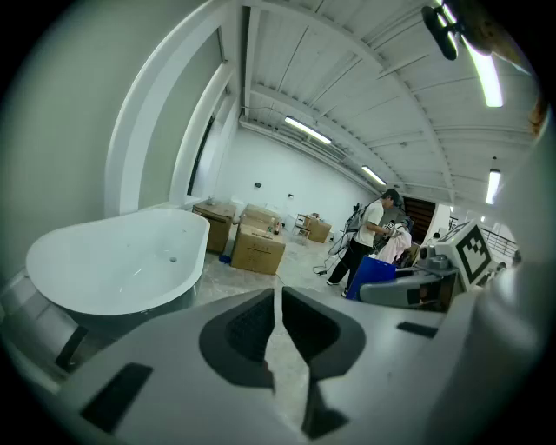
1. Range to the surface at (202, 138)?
196.6cm
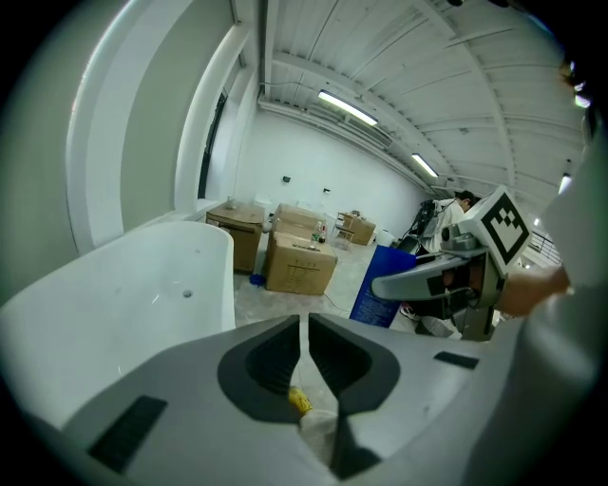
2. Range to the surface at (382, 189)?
411.7cm
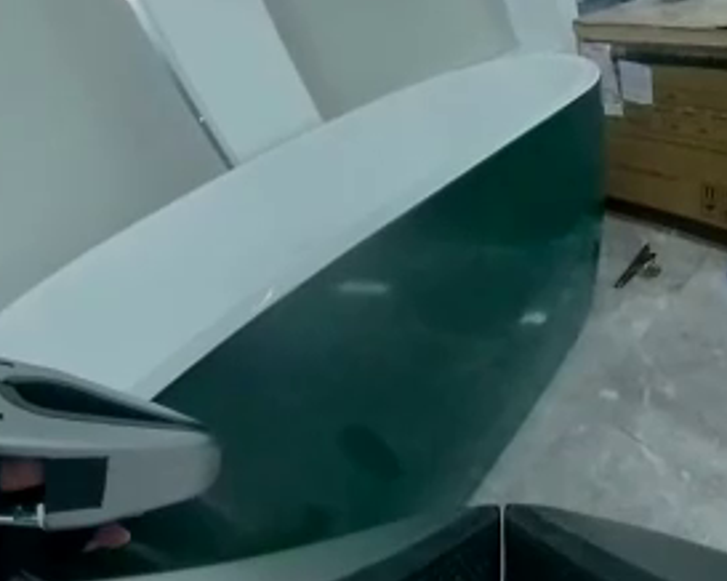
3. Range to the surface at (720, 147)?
59.3cm
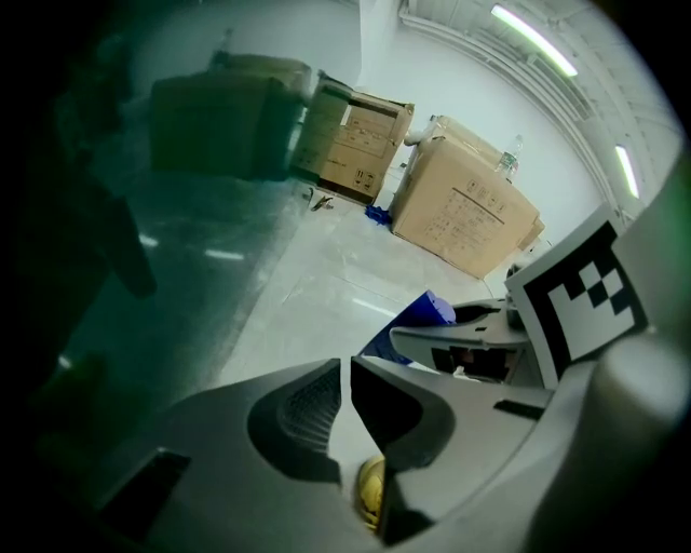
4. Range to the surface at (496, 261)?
63.6cm
